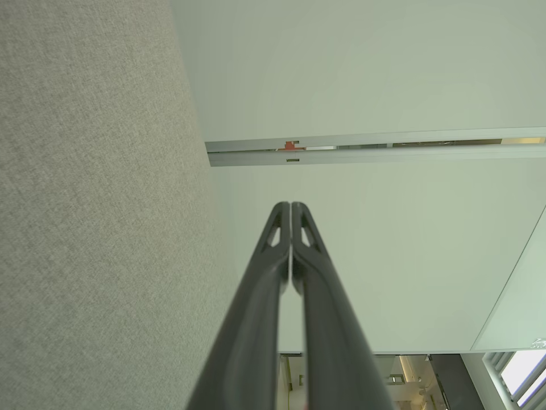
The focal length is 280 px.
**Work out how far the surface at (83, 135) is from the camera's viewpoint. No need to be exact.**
18cm or so.

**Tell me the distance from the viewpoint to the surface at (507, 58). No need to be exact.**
Roughly 56cm from the viewpoint.

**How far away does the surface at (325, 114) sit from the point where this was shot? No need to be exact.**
Approximately 67cm.

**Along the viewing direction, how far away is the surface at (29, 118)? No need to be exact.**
It's about 15cm away.

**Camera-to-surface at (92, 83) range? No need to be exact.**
Its depth is about 19cm.

